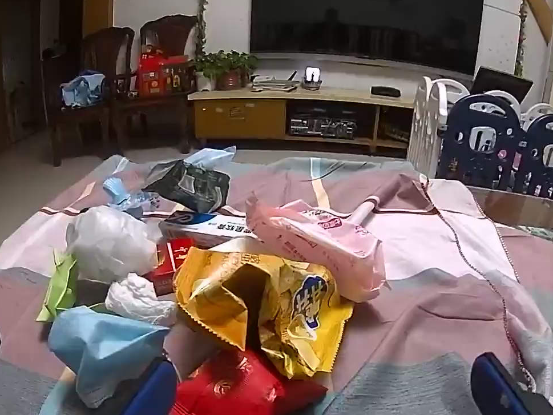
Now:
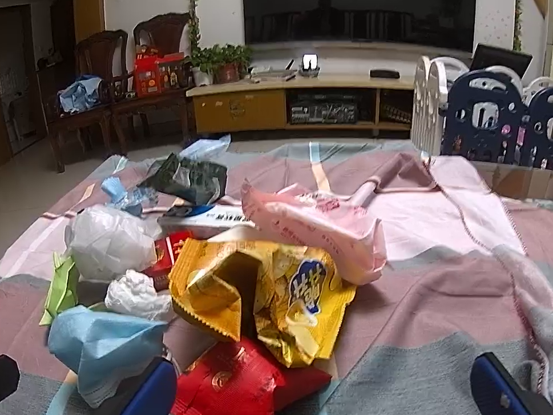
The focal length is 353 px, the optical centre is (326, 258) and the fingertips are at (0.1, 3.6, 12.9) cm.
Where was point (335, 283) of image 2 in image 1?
[334, 299]
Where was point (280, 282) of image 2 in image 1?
[284, 296]
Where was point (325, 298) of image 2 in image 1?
[323, 313]
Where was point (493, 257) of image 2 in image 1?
[486, 281]
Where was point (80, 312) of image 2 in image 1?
[85, 313]
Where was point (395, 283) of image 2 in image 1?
[391, 303]
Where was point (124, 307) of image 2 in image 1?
[124, 310]
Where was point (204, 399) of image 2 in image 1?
[205, 406]
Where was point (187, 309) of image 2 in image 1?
[194, 317]
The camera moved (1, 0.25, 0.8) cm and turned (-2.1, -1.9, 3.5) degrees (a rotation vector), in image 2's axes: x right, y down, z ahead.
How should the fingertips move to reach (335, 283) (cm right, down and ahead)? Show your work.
Same point in image 1: (334, 299)
Lens distortion: small
Corrected for the turn = (334, 299) rotated by (2.1, 1.9, -3.5) degrees = (348, 285)
Disparity in x = 348 − 335 = 13 px
Pixels from centre = 348 − 326 = 22 px
Depth = (focal length × move right − pixels from centre × move ahead) ÷ disparity = (353 × 1 − 22 × 0.8) ÷ 13 = (353 − 17.6) ÷ 13 = 335.4 ÷ 13 = 25.8 cm
Right of the camera = (x − centre x) × depth ÷ focal length = (335 − 326) × 25.8 ÷ 353 = 0.7 cm
Down from the camera = (y − centre y) × depth ÷ focal length = (283 − 258) × 25.8 ÷ 353 = 1.8 cm
From the fingertips = (right, down, depth) − fingertips = (0.7, 1.8, 25.8) − (0.1, 3.6, 12.9) = (0.6, -1.8, 12.9) cm
Is that point where the fingertips would close? no
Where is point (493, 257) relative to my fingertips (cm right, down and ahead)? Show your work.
Same point in image 1: (486, 281)
Lens distortion: too large to triangulate
Estimated depth ≈ 31.7 cm
Right of the camera ≈ 16.3 cm
Down from the camera ≈ -0.1 cm
From the fingertips = (right, down, depth) − fingertips = (16.3, -0.1, 31.7) − (0.1, 3.6, 12.9) = (16.2, -3.7, 18.8) cm
Is that point where the fingertips would close? no
